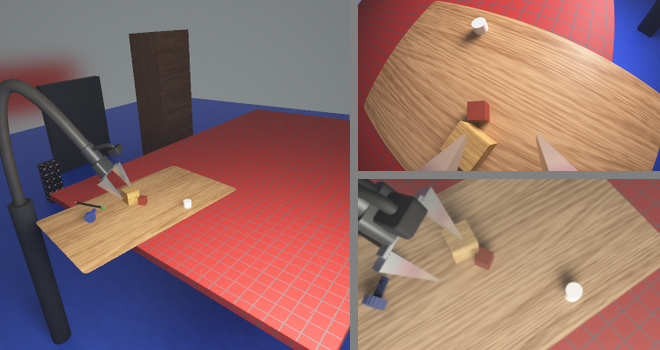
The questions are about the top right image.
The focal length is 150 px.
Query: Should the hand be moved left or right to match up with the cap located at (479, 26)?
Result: Left.
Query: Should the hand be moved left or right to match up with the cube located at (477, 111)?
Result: Left.
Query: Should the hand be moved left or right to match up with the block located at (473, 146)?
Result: Left.
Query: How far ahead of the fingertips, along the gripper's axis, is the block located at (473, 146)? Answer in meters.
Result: 0.010 meters.
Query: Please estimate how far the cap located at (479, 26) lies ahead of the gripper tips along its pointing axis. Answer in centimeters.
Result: 15.5 centimeters.
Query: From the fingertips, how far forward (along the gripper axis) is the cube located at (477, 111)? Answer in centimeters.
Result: 5.6 centimeters.
